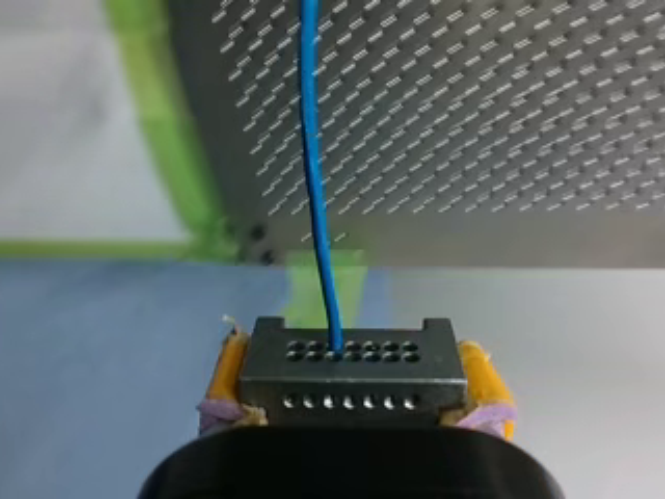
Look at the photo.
From where the picture was taken, pixel column 169, row 181 is about 20 inches away.
The range from the camera to pixel column 639, row 308 is 21 inches.
The direct distance between pixel column 169, row 181 and pixel column 545, row 254 works out to 12 inches.
For pixel column 92, row 325 versus pixel column 545, row 254, closer to the camera is pixel column 545, row 254.
The straight-line distance between pixel column 92, row 325 and pixel column 59, row 107 is 12 inches.
